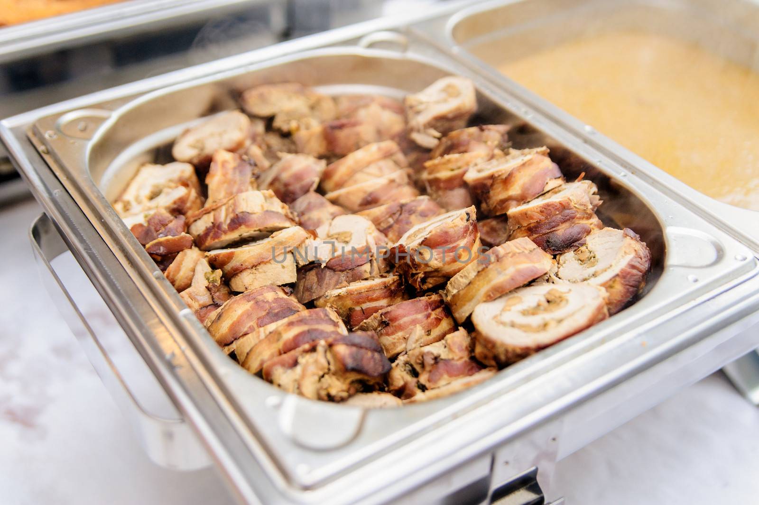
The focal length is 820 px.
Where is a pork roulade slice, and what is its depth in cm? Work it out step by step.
Pixel: (535, 319)
Edges: (476, 340), (606, 295)
Span in the image = √((606 − 476)² + (340 − 295)²) = 138 px
Physical span ≈ 6.5 cm
Depth = focal length × physical span / span in the image = 820 × 6.5 / 138 = 38.6 cm
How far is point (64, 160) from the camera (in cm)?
49.4
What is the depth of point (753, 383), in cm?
52.4
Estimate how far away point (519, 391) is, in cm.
35.4
